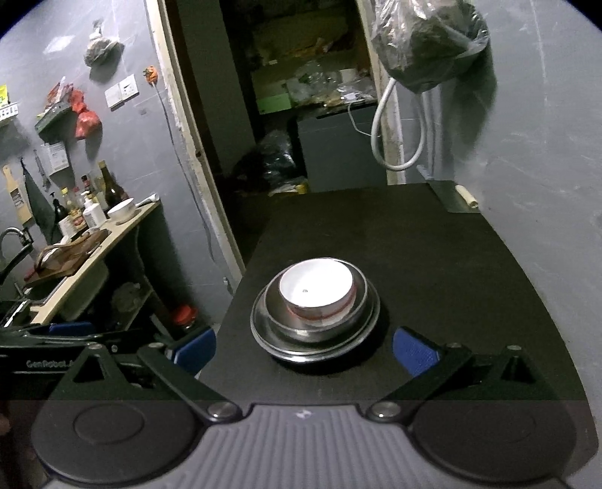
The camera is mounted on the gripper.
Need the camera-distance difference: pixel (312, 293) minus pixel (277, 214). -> around -367 millimetres
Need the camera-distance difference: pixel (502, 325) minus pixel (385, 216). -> around -284 millimetres
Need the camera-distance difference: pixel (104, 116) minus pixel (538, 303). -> around 559 millimetres
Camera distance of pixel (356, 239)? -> around 517 millimetres
